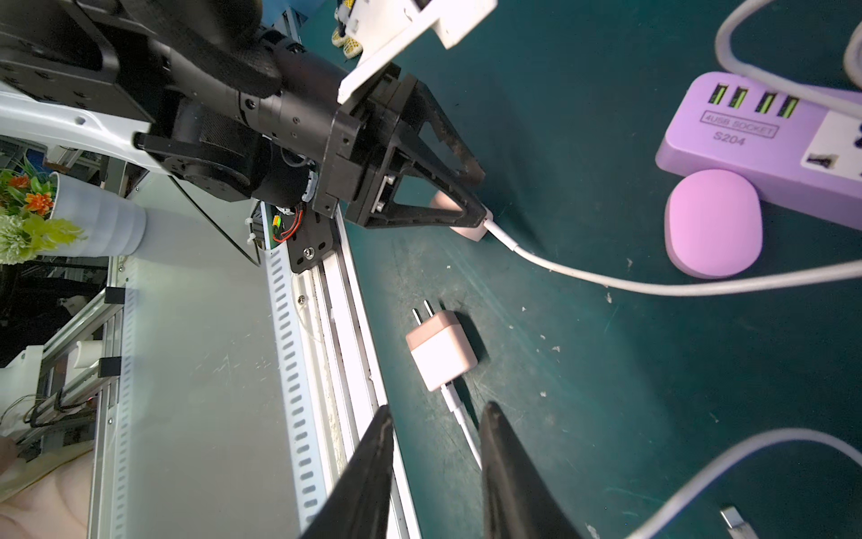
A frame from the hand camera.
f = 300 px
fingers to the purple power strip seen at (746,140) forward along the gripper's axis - 0.119 meters.
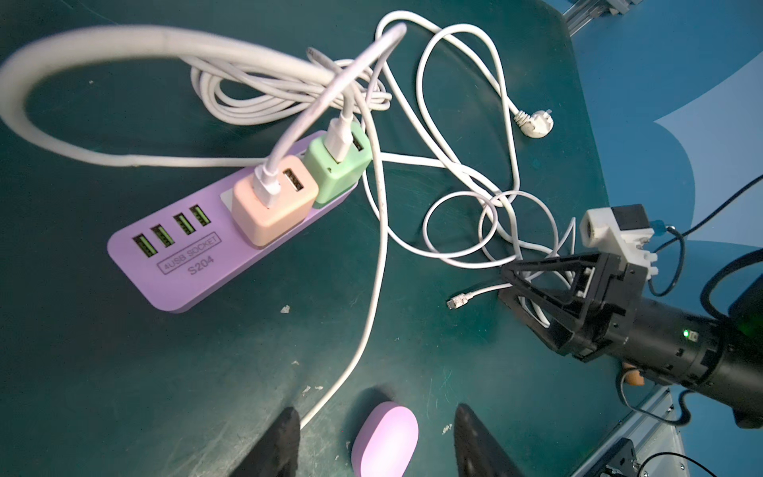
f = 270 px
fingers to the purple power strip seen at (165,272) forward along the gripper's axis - 0.066 meters.
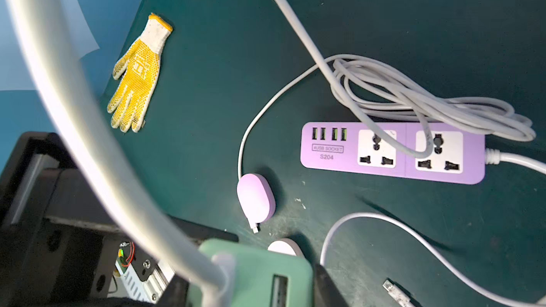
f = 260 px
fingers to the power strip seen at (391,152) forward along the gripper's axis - 0.156 meters.
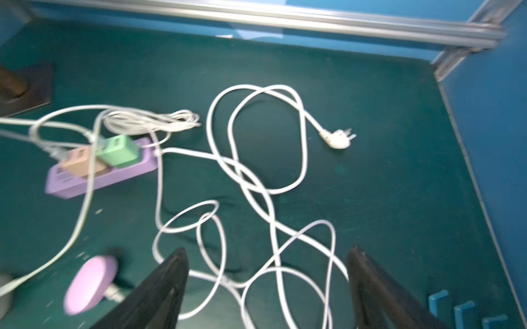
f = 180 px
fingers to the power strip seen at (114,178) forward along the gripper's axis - 0.203 meters.
